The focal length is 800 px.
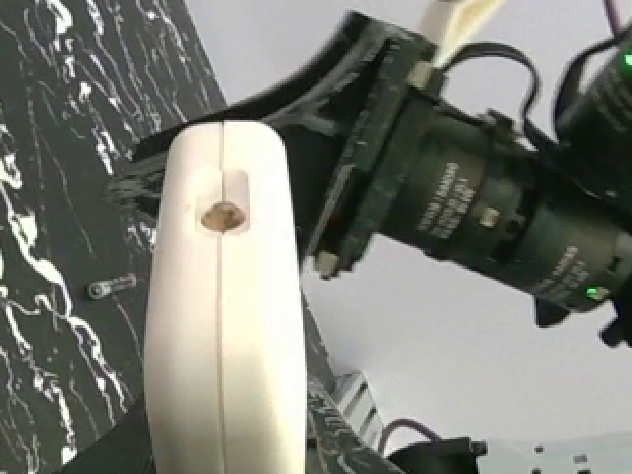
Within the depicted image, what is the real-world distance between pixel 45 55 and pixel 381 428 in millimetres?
566

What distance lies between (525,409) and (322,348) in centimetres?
23.1

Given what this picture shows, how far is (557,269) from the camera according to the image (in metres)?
0.33

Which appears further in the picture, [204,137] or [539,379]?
[539,379]

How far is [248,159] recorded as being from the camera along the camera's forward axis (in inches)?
3.91

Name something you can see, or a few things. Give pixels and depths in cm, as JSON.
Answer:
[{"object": "remote control", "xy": [228, 401], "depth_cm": 7.7}]

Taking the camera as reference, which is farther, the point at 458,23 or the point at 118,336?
the point at 118,336

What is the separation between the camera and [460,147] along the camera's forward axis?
0.31m

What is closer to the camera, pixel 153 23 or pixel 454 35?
pixel 454 35

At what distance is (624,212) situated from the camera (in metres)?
0.33

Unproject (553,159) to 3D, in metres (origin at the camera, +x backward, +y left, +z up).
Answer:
(-0.323, -0.093, 0.030)

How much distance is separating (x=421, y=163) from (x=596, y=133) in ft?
0.21

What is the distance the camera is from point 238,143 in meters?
0.10

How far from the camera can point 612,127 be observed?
11.56 inches

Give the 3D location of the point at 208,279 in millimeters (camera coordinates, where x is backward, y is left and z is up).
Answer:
(-83, 11, -5)

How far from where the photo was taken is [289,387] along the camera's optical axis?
8.0 centimetres

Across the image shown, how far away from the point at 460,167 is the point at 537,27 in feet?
1.76

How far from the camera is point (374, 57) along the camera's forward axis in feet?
0.90
